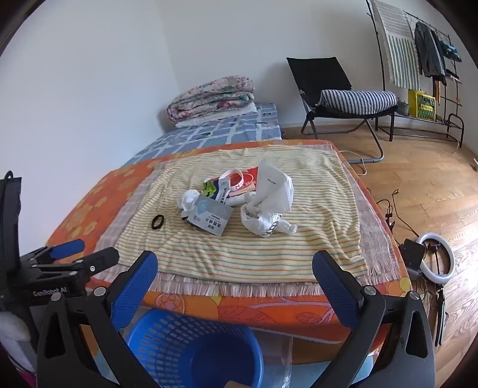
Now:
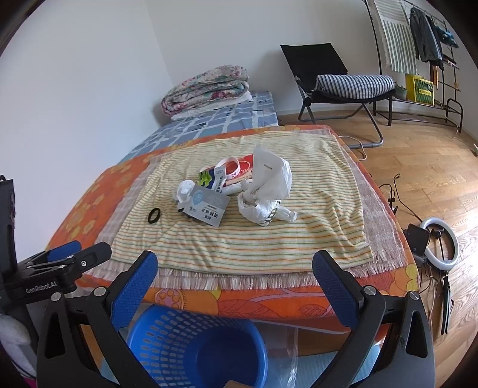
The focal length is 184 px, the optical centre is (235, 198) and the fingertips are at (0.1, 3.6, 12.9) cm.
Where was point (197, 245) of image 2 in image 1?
[200, 253]
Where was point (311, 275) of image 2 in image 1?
[308, 285]
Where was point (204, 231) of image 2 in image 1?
[207, 240]
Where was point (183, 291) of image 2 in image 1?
[185, 296]
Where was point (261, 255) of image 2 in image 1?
[261, 265]
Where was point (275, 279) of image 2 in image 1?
[274, 288]
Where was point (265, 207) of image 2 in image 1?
[266, 220]
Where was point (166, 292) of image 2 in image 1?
[167, 296]
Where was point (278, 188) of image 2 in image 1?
[280, 202]
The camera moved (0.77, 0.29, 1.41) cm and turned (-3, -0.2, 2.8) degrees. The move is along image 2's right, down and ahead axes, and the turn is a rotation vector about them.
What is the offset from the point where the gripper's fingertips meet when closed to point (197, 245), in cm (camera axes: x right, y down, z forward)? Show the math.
In image 1: (200, 253)
Lens distortion: small
Without the rotation = (200, 253) rotated by (3, 0.2, -2.8) degrees = (204, 244)
Shift in x = 204 - 197 = 7 px, too small to triangulate
Depth ≈ 29.3 cm
Right of the camera ≈ -6.2 cm
Down from the camera ≈ 7.8 cm
Offset = (right, down, depth) - fingertips = (-6.2, 7.8, 29.3) - (0.1, 3.6, 12.9) = (-6.3, 4.2, 16.4) cm
Between the fingers? no
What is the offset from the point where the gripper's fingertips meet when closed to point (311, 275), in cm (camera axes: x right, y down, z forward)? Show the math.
In image 1: (308, 285)
Lens distortion: too large to triangulate
Depth ≈ 22.0 cm
Right of the camera ≈ 10.4 cm
Down from the camera ≈ 10.5 cm
Offset = (right, down, depth) - fingertips = (10.4, 10.5, 22.0) - (0.1, 3.6, 12.9) = (10.3, 6.9, 9.1) cm
Between the fingers? no
